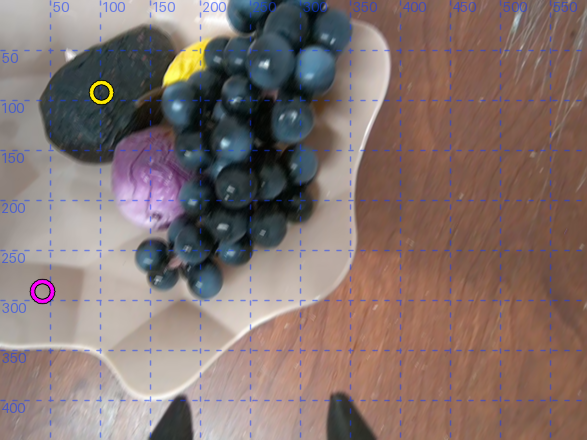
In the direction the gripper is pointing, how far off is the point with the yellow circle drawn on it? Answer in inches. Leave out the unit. 5.5
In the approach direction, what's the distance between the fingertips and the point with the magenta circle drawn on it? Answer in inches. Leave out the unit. 4.0
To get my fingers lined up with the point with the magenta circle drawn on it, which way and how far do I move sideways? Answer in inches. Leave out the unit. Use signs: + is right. -4.8
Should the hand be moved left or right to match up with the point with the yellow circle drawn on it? left
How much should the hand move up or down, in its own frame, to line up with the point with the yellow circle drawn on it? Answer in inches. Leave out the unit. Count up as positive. 2.3
